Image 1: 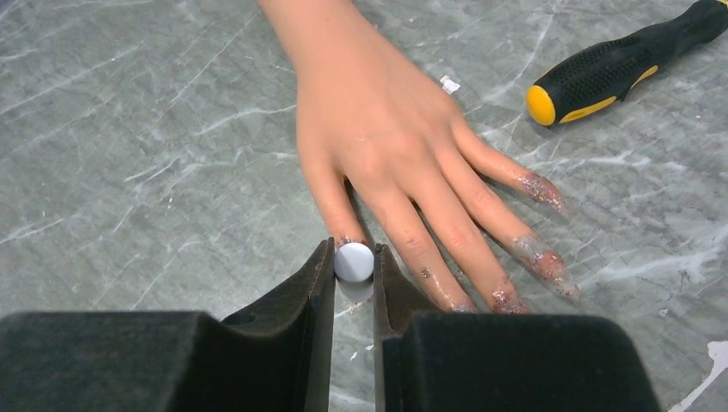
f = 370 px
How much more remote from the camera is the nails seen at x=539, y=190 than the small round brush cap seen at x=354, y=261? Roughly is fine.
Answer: 4 cm
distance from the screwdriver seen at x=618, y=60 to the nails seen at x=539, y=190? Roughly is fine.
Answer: 7 cm
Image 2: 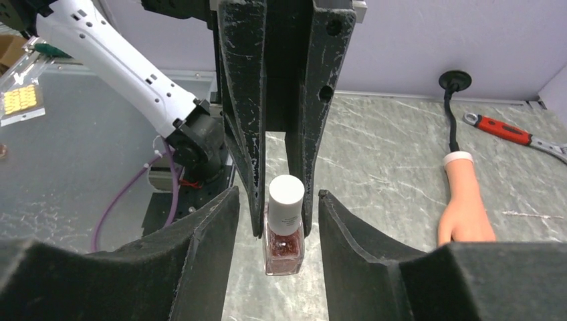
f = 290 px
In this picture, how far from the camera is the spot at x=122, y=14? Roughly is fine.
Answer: 61 cm
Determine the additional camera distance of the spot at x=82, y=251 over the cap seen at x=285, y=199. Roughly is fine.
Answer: 32 cm
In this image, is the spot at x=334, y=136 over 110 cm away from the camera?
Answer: no
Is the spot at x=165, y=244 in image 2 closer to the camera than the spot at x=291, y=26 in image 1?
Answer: yes
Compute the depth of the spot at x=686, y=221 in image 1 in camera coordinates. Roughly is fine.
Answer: 17 cm
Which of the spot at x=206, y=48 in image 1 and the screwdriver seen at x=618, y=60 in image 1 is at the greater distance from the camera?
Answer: the spot at x=206, y=48 in image 1
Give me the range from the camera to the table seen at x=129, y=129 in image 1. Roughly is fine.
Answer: 25 cm
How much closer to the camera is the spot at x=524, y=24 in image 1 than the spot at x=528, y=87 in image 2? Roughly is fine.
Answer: 50 cm
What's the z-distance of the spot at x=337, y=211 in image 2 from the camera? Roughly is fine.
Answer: 11 cm
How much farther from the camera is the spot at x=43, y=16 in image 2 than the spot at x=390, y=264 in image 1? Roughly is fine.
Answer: 22 cm
